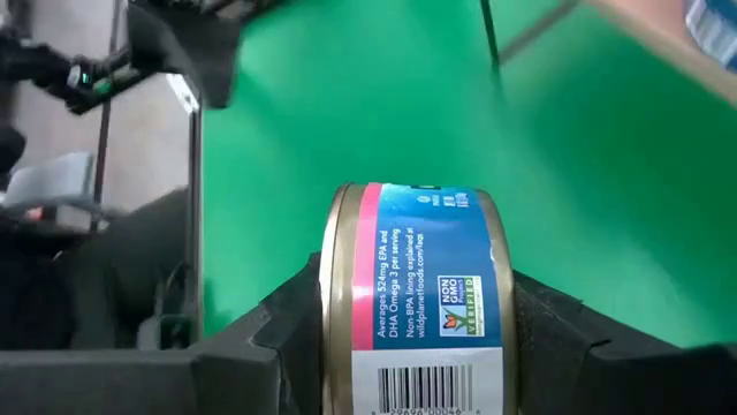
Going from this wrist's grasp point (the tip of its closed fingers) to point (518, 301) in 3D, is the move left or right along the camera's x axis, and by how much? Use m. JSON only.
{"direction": "right", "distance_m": 0.021}

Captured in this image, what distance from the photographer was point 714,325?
0.244 meters

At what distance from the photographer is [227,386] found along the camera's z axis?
0.046 m

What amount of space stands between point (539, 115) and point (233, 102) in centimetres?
39.2

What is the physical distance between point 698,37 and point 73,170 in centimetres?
92.7

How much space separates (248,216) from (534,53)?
0.352 m

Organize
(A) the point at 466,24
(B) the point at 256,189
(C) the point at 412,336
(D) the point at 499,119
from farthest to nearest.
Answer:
(B) the point at 256,189 > (A) the point at 466,24 > (D) the point at 499,119 > (C) the point at 412,336

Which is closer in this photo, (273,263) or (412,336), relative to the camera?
(412,336)

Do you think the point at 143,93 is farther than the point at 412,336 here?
Yes

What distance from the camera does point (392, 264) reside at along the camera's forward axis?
0.086 metres

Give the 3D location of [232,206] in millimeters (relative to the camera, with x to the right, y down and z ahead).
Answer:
(-172, -3, 455)

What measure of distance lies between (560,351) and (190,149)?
549mm

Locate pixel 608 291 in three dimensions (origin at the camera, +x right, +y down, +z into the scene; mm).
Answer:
(175, 60, 273)

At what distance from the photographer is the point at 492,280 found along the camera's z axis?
0.275 feet

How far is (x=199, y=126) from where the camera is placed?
1.722 feet

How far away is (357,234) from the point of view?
91 mm

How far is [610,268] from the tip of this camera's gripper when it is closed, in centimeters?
23.9

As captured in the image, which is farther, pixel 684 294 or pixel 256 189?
pixel 256 189

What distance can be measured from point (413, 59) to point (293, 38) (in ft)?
0.622

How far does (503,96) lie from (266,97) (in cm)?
29.9

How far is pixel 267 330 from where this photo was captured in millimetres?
65

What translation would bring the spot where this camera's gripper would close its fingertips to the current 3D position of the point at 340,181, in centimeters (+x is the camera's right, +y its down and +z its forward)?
(-4.5, -4.8, 29.2)

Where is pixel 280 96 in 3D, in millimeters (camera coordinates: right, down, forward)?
(-118, -145, 477)

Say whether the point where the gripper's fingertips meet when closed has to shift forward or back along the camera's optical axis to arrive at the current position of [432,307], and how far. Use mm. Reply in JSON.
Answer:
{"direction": "back", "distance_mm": 27}

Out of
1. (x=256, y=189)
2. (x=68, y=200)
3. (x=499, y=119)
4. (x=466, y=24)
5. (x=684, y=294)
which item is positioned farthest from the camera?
(x=68, y=200)

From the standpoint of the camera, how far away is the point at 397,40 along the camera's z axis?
0.426 m

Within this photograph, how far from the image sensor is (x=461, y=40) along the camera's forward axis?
39.1cm
